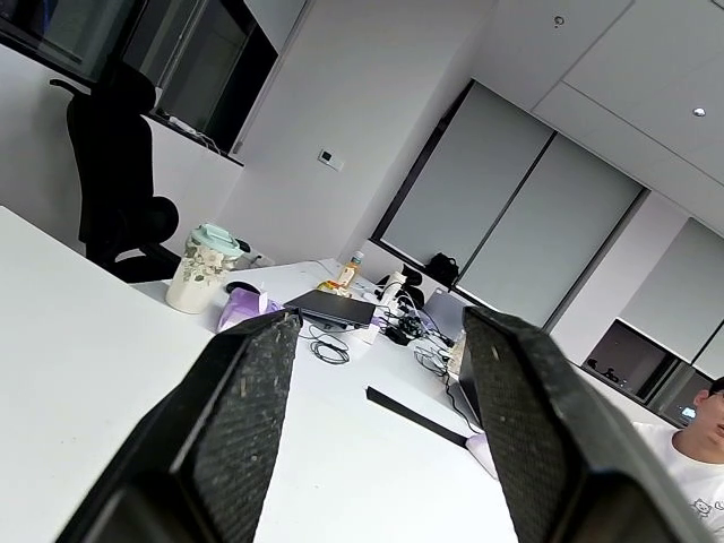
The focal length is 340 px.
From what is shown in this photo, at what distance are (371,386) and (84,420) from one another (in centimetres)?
52.7

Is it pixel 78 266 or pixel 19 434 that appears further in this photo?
pixel 78 266

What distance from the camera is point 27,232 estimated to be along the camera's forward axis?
55.0 centimetres

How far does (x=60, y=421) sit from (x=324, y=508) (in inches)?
10.89

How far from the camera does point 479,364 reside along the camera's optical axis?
8.7 cm

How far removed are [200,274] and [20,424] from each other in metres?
0.333

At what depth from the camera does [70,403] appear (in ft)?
1.105

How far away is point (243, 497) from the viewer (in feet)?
0.217

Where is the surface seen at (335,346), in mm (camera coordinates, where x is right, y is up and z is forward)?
(-97, -131, 850)

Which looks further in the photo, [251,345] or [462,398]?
[462,398]

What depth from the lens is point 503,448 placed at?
74 mm

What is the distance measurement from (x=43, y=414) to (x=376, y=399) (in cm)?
52.0

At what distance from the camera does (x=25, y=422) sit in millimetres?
294

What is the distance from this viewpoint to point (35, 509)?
24.4 cm

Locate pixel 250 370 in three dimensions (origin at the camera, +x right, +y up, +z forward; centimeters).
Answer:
(-2.5, -1.5, 6.9)

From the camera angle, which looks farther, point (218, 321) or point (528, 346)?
point (218, 321)

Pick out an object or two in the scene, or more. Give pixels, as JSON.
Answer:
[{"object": "black office chair", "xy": [114, 158]}]

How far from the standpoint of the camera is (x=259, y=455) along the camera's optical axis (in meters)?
0.073
